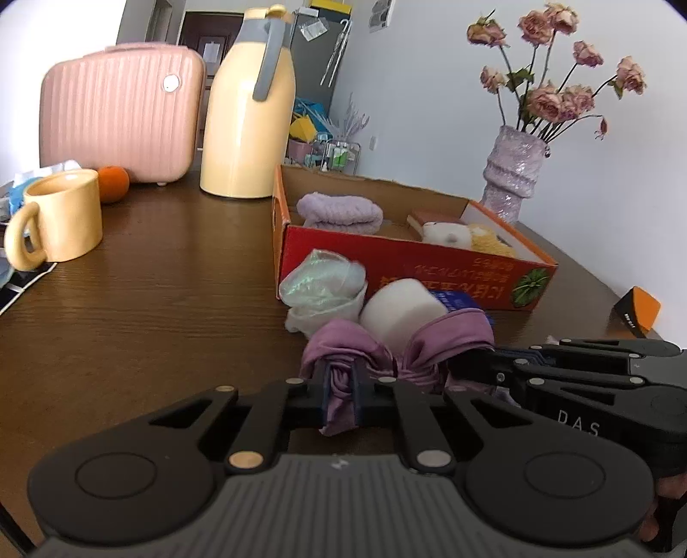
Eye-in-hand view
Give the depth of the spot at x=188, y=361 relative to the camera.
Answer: That's 7.7in.
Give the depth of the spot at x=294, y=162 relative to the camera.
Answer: That's 103.2in.
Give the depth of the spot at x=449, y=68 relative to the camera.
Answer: That's 45.3in.
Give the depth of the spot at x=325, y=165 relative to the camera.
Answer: That's 80.3in.
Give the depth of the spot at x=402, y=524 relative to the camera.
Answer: That's 1.6in.
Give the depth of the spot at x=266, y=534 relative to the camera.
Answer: That's 1.5in.
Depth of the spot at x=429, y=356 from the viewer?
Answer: Roughly 6.4in from the viewpoint.
